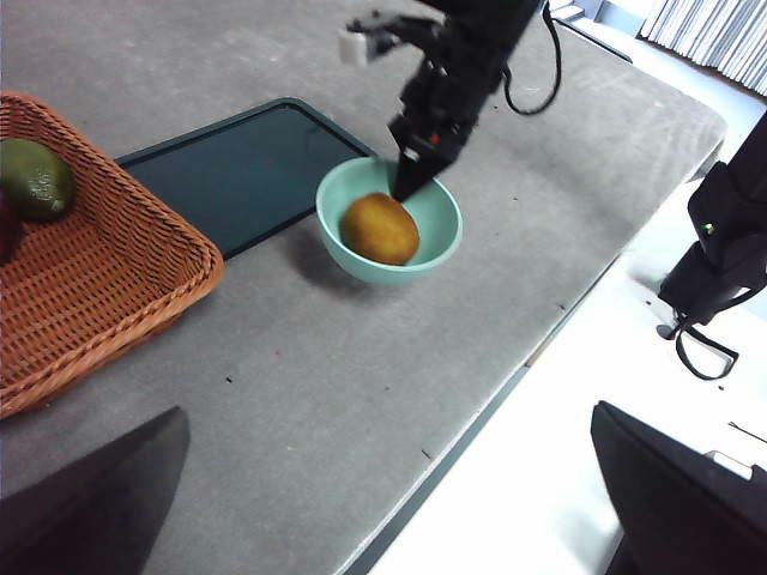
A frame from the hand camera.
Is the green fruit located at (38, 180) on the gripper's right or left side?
Left.

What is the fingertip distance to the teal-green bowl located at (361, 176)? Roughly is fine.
Roughly 39cm.

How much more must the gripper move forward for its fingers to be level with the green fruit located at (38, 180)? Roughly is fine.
Roughly 33cm.

